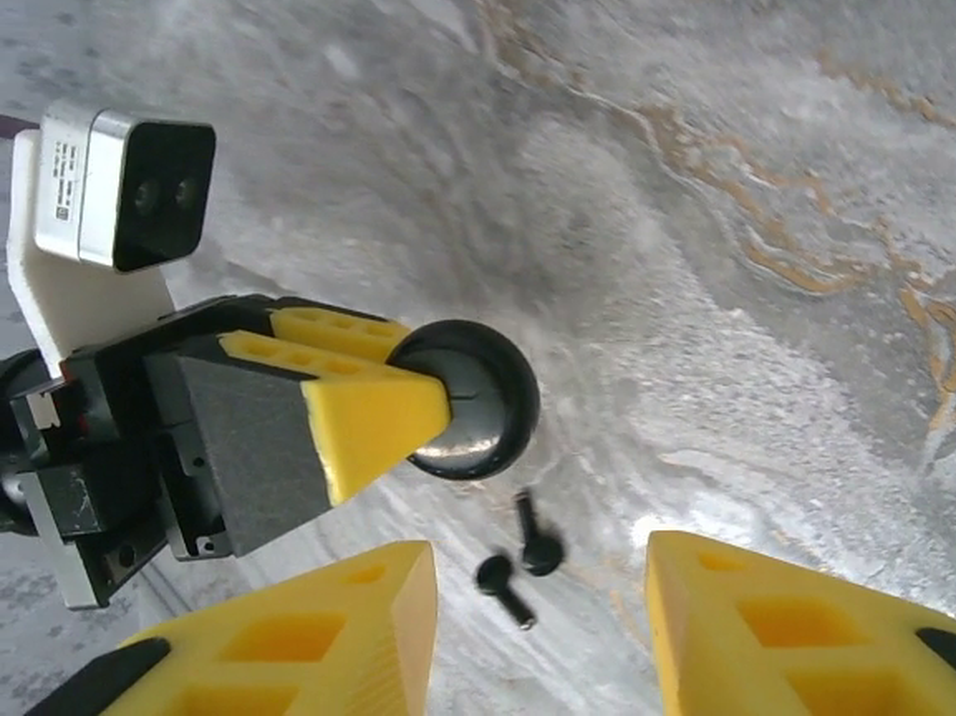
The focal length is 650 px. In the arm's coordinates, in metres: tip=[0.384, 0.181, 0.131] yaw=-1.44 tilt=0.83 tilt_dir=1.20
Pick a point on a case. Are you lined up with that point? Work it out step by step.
Case: at (482, 401)
Spot straight below the gripper: (833, 417)
Offset right in the picture: about -0.074 m
Offset up in the picture: about 0.005 m
Picture right, in the arm's axes = (cos(yaw), sin(yaw)) = (cos(-1.44), sin(-1.44)) = (0.130, -0.991)
Picture up, in the arm's axes = (-sin(yaw), cos(yaw)) = (0.991, 0.130)
Move = offset right * picture right + offset up * picture up = -0.074 * (0.130, -0.991) + 0.005 * (0.991, 0.130) = (-0.005, 0.074) m
New position = tip + move = (0.384, 0.181) + (-0.005, 0.074) = (0.379, 0.255) m
Distance to move = sqrt((-0.005)^2 + 0.074^2) = 0.074 m
Lined up (within 0.02 m)? 0.074 >= 0.02, so no
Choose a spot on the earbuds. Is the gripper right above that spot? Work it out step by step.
Earbuds: at (534, 536)
Spot straight below the gripper: (833, 417)
Offset right in the picture: about -0.116 m
Offset up in the picture: about -0.065 m
Picture right, in the arm's axes = (cos(yaw), sin(yaw)) = (cos(-1.44), sin(-1.44)) = (0.130, -0.991)
Picture up, in the arm's axes = (-sin(yaw), cos(yaw)) = (0.991, 0.130)
Move = offset right * picture right + offset up * picture up = -0.116 * (0.130, -0.991) + (-0.065) * (0.991, 0.130) = (-0.079, 0.107) m
New position = tip + move = (0.384, 0.181) + (-0.079, 0.107) = (0.305, 0.288) m
Distance to move = sqrt((-0.079)^2 + 0.107^2) = 0.133 m
Lined up (within 0.02 m)? 0.133 >= 0.02, so no
